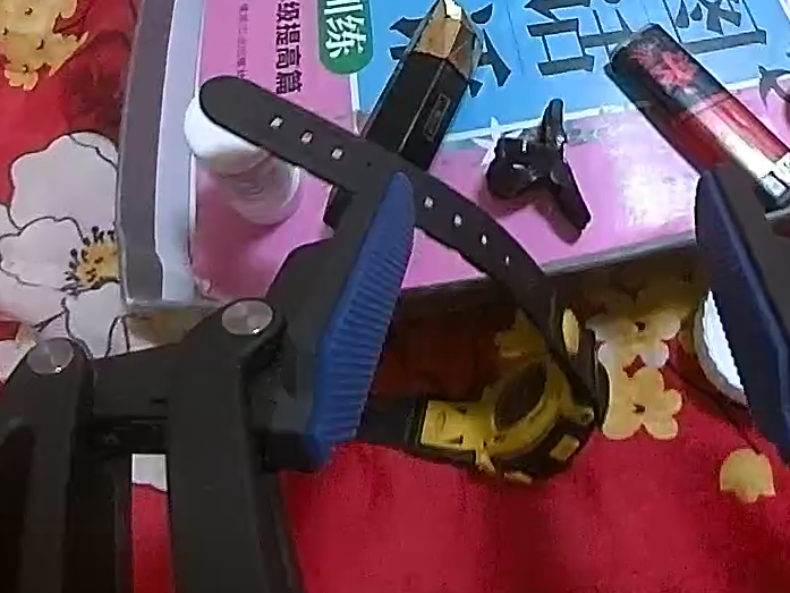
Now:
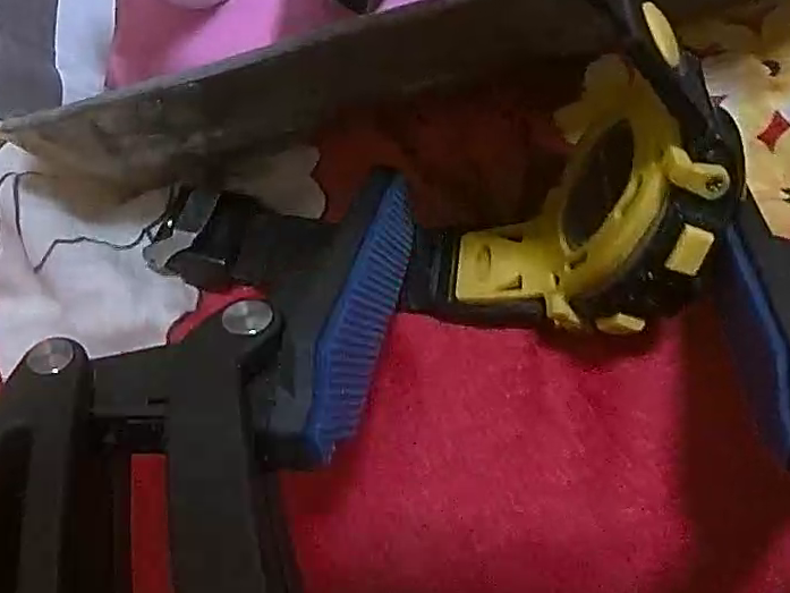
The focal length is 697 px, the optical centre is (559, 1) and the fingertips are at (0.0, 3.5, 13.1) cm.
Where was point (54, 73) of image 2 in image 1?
[156, 258]
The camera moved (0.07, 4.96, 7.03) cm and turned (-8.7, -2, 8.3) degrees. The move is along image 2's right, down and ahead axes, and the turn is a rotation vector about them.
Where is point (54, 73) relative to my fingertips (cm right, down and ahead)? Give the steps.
In image 1: (156, 258)
Lens distortion: too large to triangulate
Depth by eye ≈ 11.3 cm
Right of the camera ≈ -10.2 cm
Down from the camera ≈ 1.4 cm
From the fingertips = (right, down, depth) − fingertips = (-10.2, 1.4, 11.3) − (0.0, 3.5, 13.1) = (-10.2, -2.1, -1.8) cm
Would the fingertips close on that exact spot? no
